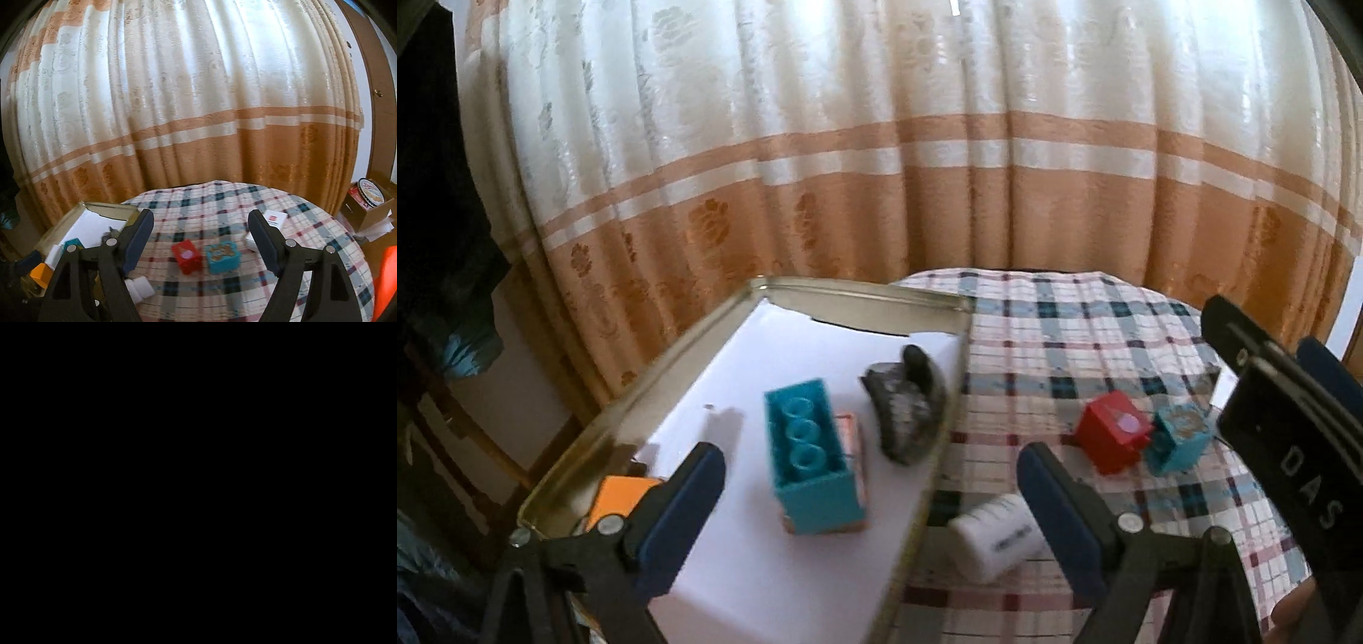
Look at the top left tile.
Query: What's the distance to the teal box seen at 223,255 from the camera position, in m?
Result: about 0.172 metres
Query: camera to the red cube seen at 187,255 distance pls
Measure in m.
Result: about 0.182 metres
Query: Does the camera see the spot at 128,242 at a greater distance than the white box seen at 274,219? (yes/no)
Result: no
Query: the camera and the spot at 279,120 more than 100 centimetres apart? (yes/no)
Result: no
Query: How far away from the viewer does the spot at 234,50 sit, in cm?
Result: about 35.0 centimetres
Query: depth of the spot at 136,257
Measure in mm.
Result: about 71 millimetres
